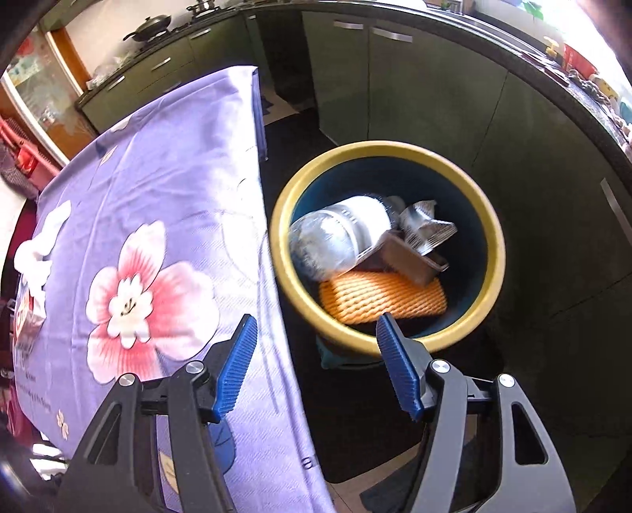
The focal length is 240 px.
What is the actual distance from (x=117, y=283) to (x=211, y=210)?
11.8cm

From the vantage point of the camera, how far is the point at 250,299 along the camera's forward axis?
0.169 m

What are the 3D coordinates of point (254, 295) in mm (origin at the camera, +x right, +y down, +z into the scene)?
(-43, 25, 173)

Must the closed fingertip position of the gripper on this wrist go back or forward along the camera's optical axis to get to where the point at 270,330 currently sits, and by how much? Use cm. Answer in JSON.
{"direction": "forward", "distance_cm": 3.8}

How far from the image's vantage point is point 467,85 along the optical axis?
31.4cm

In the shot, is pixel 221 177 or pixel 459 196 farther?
pixel 459 196

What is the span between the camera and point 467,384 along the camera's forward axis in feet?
0.209

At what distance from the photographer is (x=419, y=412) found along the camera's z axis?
62 mm

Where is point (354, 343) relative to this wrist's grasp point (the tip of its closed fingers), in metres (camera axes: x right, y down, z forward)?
(0.029, 0.025, 0.044)

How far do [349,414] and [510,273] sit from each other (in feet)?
2.150

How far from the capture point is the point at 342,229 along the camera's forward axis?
0.207 metres

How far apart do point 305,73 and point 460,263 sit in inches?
43.39

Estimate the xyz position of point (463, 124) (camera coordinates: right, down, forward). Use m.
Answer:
(0.327, -0.299, 0.396)

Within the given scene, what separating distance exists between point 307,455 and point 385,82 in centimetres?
77.8

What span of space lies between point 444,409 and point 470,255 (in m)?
0.224

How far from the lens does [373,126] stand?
0.733 m

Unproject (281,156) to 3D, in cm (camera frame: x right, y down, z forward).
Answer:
(-16.8, -53.6, 117.1)

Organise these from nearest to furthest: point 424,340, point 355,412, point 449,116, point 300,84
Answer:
point 424,340 → point 449,116 → point 355,412 → point 300,84

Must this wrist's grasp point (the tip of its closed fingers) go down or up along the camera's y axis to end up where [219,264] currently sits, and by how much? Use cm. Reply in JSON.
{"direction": "up", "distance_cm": 3.4}

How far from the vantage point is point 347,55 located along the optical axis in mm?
572

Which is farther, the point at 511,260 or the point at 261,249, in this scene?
the point at 511,260

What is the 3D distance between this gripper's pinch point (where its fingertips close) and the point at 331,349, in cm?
41.5

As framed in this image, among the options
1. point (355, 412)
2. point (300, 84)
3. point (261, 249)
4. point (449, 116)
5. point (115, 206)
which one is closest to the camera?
point (261, 249)

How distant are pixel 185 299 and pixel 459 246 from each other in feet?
0.930

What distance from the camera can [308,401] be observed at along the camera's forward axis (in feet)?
2.396

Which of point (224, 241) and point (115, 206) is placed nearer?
point (224, 241)

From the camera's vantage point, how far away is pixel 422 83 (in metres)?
0.421
